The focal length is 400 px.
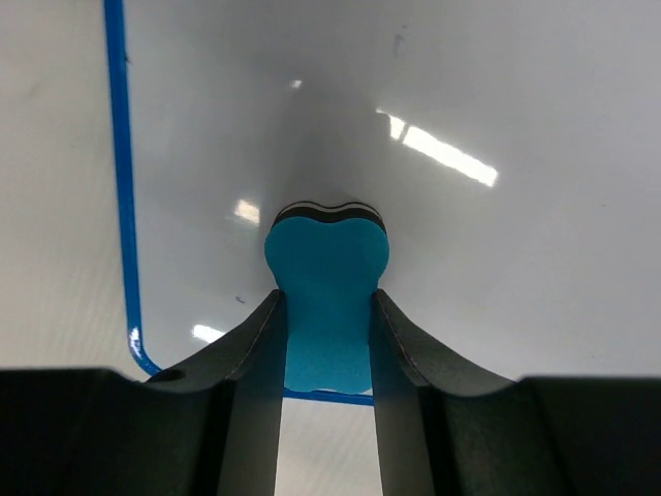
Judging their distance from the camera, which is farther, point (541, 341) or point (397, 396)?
point (541, 341)

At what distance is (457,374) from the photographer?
0.243 ft

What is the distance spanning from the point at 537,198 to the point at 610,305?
62 mm

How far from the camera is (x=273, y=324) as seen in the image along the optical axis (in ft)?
0.359

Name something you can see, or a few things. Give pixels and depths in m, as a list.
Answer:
- blue eraser (326, 310): 0.136 m
- whiteboard (465, 258): 0.157 m

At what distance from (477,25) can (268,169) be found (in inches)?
3.19

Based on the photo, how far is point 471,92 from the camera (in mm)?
132

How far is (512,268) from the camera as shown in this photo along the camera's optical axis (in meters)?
0.159

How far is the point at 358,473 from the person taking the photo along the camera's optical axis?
0.680 ft

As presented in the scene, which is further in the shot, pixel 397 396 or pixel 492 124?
pixel 492 124

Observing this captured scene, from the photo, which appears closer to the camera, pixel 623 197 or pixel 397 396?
pixel 397 396

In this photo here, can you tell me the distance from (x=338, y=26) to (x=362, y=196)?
0.055 m

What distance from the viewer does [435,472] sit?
0.204 ft

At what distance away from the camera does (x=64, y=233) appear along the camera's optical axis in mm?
149

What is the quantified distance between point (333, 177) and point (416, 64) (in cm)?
4.5

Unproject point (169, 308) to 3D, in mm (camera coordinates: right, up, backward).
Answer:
(-66, -22, -164)

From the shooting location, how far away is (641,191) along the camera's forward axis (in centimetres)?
14.7

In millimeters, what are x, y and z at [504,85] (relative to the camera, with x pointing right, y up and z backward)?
(57, 55, -131)
